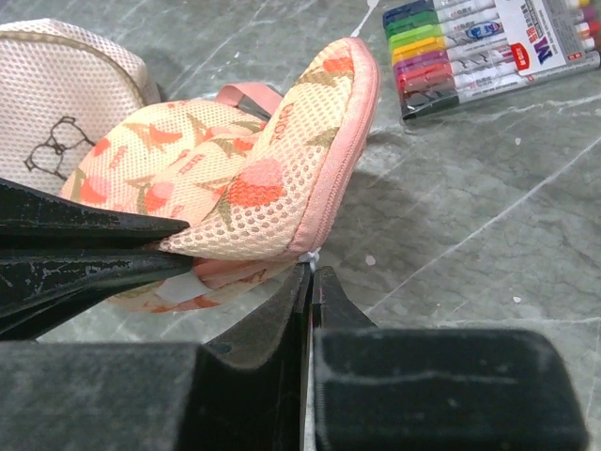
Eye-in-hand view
Check which of the spot at (183, 38) and the spot at (195, 232) is farther from the camera.
a) the spot at (195, 232)
b) the spot at (183, 38)
=> b
Check which of the spot at (285, 406) and the spot at (260, 258) is farther from the camera.
a) the spot at (260, 258)
b) the spot at (285, 406)
=> a
Check which of the spot at (202, 38) and the spot at (493, 189) is farther from the camera.
a) the spot at (493, 189)
b) the spot at (202, 38)
=> b
Range to the spot at (327, 117)?
a) 15 centimeters
b) 27 centimeters
=> a
Report the point-to-point distance between the spot at (327, 117) and the spot at (195, 232).
a) 6 centimeters
b) 2 centimeters
c) 3 centimeters
d) 12 centimeters
=> a
